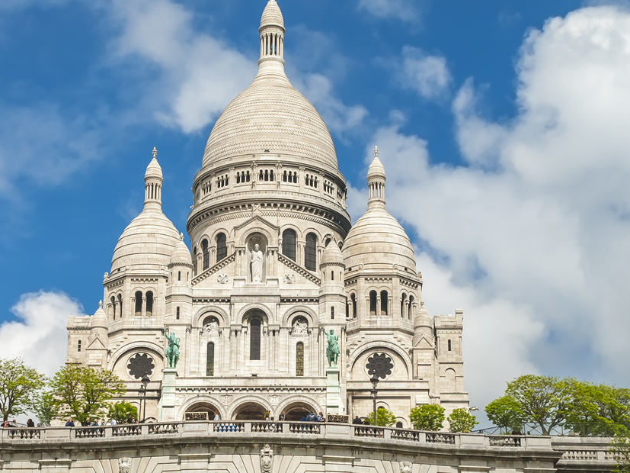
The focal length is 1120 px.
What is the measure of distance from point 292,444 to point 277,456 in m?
0.67

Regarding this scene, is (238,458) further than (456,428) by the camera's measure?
No

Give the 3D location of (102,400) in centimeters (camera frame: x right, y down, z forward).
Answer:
(-1315, 1011, 6898)

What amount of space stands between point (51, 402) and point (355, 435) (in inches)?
1262

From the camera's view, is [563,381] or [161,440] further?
[563,381]

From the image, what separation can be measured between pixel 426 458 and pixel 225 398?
35.7 meters

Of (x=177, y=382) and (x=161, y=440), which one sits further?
(x=177, y=382)

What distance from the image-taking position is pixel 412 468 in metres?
39.4

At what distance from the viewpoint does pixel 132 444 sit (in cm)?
3920

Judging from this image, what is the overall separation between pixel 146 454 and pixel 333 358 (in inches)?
1333

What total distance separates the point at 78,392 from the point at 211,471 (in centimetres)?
3125

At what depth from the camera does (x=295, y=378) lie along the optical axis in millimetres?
75058

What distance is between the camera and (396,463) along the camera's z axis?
39525mm

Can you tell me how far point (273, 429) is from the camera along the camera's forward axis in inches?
1541

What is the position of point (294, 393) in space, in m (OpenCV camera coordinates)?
(-1.37, 10.37, 74.19)

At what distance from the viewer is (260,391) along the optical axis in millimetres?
74186

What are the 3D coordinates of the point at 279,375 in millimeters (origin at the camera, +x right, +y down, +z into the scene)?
(-2392, 9474, 76278)

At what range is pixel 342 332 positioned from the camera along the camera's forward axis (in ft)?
263

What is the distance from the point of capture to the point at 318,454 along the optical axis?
38.7 meters

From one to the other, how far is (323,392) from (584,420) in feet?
54.8

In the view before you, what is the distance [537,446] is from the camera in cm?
4038
